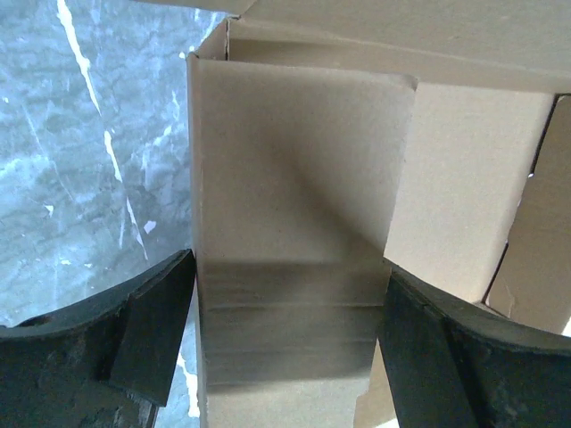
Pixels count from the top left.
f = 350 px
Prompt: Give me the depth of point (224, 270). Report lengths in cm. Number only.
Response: 11.3

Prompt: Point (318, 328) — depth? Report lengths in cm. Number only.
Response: 12.3

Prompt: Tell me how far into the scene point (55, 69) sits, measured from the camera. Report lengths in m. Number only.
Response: 0.186

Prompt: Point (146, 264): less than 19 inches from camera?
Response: Yes

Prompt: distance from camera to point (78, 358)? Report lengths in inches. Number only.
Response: 2.6

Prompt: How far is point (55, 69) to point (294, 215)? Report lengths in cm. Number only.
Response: 16.7

